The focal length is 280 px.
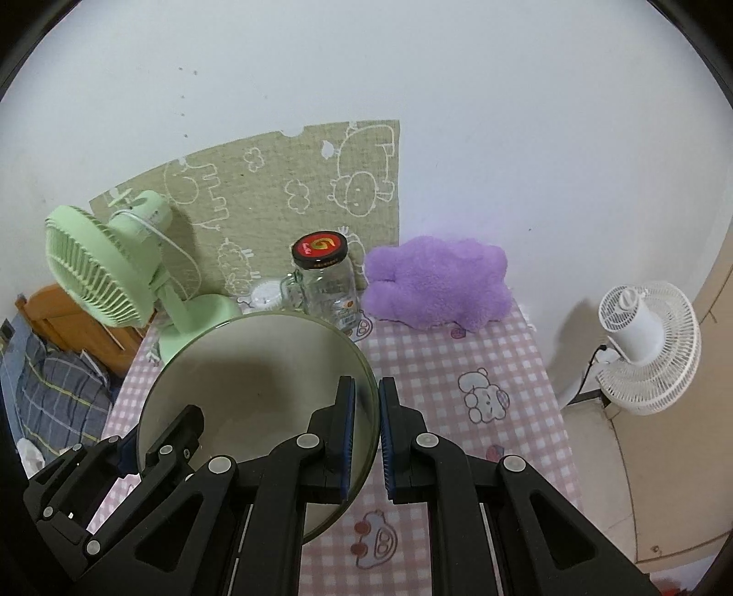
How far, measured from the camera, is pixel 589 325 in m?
0.575

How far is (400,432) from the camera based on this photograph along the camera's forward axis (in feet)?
0.272

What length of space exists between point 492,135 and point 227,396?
1.368ft

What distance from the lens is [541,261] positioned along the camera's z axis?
446 millimetres

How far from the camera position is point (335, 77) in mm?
254

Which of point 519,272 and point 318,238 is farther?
point 519,272

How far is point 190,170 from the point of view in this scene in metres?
0.328

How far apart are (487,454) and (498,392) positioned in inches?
3.46

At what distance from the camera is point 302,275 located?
1.146 feet

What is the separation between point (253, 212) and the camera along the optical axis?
390mm

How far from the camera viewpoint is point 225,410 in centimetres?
14.7

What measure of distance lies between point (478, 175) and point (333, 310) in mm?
284

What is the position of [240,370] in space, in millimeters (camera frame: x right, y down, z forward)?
(-71, 32, 149)

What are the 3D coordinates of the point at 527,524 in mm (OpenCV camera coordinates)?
(36, 47, 42)

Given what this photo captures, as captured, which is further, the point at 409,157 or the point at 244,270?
the point at 244,270

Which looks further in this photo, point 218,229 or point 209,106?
point 218,229

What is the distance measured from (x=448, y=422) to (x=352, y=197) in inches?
12.86

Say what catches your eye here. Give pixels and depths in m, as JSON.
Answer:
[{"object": "bowl", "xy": [257, 367], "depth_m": 0.150}]
